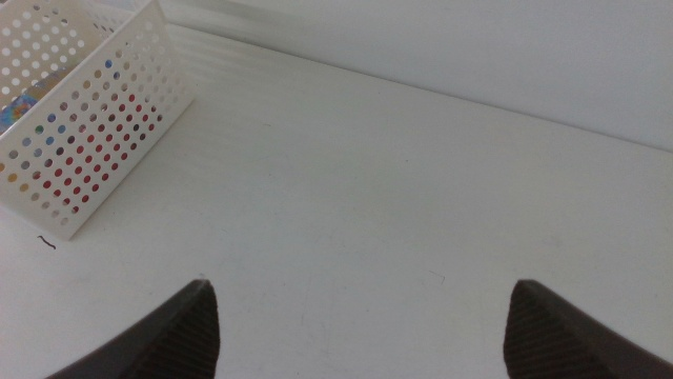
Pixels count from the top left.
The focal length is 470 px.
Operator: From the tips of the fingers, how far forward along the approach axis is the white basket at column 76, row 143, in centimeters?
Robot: about 35.0 cm
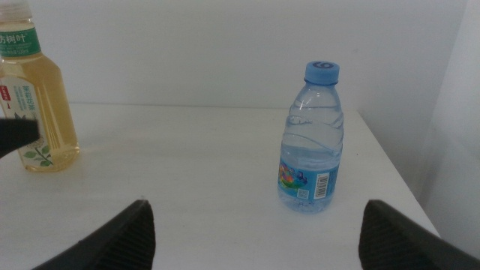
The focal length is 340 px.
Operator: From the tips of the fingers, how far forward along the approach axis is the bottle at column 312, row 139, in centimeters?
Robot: about 21.7 cm
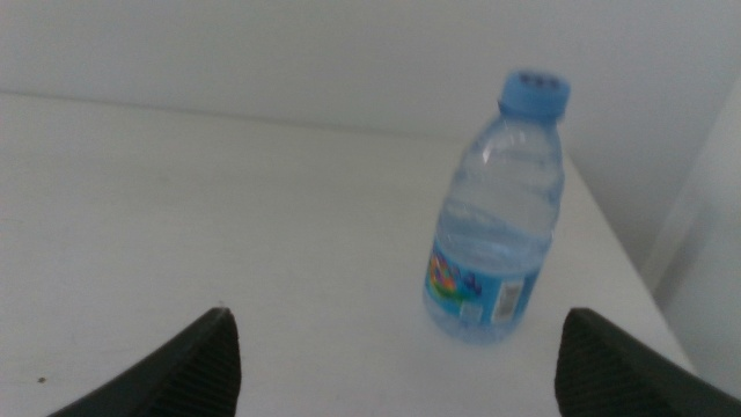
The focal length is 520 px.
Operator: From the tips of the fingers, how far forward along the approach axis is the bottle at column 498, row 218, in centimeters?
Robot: about 15.7 cm
